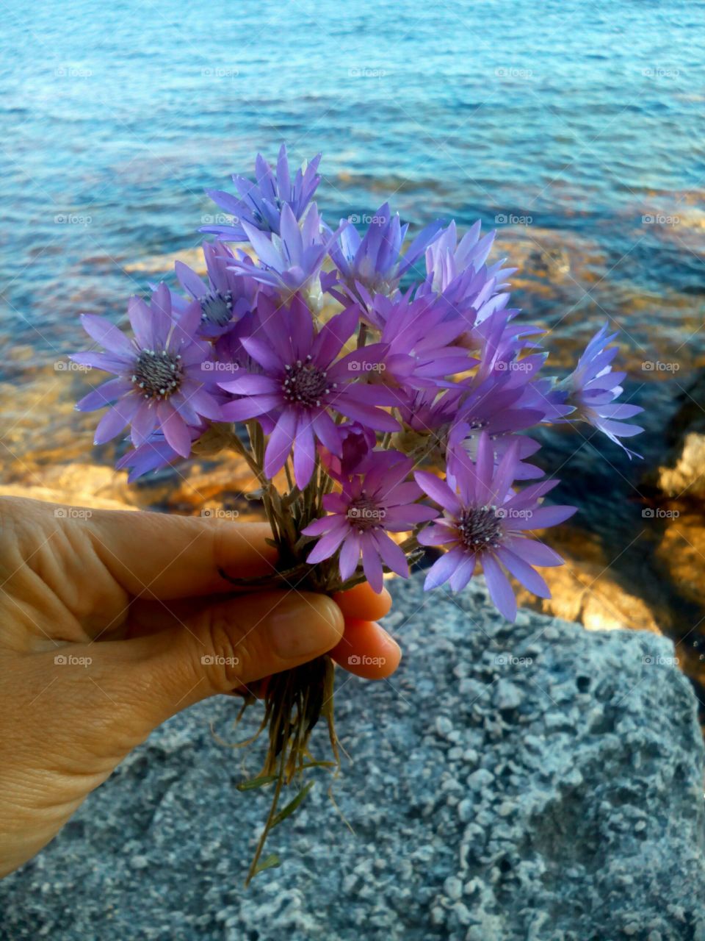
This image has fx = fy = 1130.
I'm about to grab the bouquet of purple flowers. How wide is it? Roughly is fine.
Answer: About 12 cm
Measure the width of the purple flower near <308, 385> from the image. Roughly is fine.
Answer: About 4 cm
